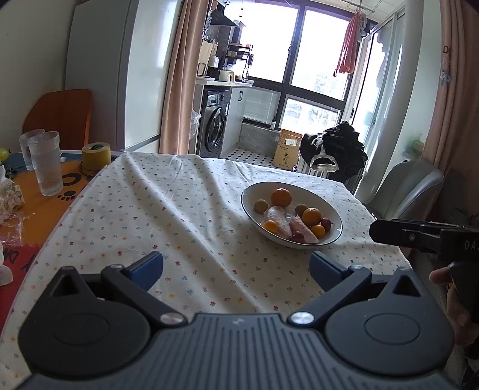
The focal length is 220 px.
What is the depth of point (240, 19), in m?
1.87
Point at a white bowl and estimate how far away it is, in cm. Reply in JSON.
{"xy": [257, 191], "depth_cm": 46.4}
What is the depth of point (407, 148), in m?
1.11
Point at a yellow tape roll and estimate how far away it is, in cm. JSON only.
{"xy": [97, 153], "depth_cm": 46.3}
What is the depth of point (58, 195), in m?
0.36
